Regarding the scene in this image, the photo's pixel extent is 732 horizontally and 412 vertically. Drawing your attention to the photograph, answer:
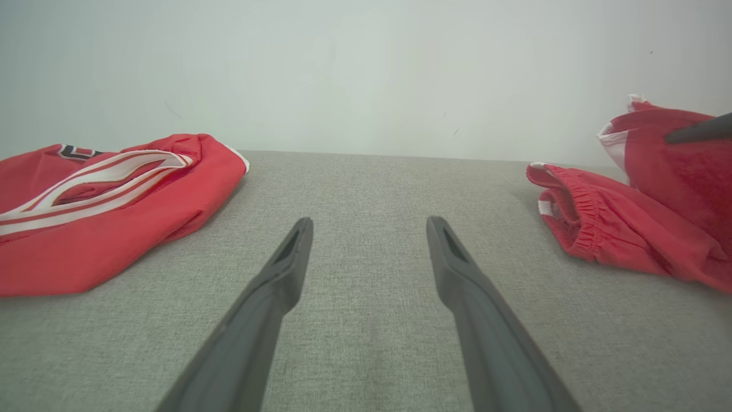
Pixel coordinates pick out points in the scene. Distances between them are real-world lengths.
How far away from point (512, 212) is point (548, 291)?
0.11 m

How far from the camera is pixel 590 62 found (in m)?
0.55

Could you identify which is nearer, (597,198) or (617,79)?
(597,198)

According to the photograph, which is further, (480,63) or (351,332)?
(480,63)

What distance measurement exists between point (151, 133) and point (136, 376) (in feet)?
1.96

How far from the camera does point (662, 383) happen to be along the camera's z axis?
6.83 inches

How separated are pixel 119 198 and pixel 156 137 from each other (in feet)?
1.41

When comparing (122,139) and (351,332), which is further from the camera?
(122,139)

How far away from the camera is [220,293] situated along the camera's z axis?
205 millimetres

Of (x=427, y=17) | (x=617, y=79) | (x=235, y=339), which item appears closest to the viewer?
(x=235, y=339)

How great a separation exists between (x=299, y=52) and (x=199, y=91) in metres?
0.21

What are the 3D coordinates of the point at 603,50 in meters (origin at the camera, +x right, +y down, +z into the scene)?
(0.482, -0.342, 0.540)

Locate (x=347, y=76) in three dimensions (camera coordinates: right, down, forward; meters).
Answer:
(-0.037, -0.280, 0.547)

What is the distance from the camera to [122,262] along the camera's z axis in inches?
8.29

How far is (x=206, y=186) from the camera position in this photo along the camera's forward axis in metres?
0.28

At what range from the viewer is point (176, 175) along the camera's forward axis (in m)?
0.29

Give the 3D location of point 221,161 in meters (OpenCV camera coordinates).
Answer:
(-0.164, -0.065, 0.312)

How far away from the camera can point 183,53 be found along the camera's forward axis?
1.669 ft

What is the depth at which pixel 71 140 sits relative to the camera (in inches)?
22.47

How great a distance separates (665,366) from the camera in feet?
0.60

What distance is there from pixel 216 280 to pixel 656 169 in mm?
426

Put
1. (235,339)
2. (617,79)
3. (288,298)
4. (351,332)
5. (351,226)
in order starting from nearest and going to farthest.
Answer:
(235,339), (288,298), (351,332), (351,226), (617,79)

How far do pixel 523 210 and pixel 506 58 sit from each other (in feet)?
1.30
